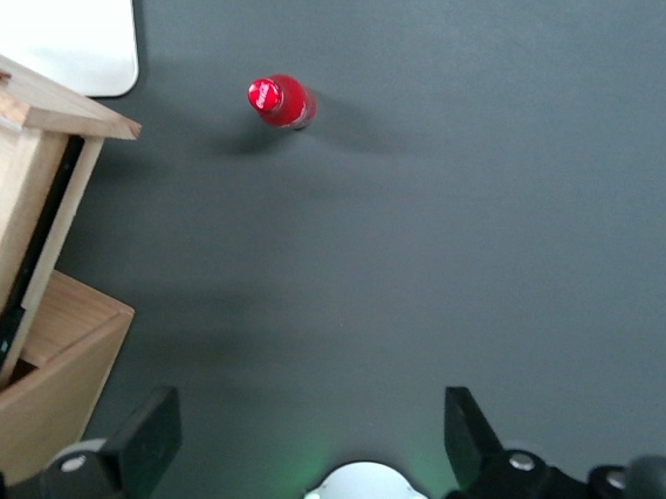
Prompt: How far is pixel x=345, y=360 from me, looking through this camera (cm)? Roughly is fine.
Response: 64

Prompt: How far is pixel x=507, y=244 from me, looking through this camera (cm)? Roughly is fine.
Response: 59

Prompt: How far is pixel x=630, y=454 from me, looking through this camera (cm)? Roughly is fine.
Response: 65

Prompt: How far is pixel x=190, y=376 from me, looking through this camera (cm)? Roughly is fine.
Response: 65

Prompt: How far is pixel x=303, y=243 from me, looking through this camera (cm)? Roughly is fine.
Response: 60

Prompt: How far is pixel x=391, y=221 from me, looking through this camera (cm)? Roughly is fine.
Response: 59

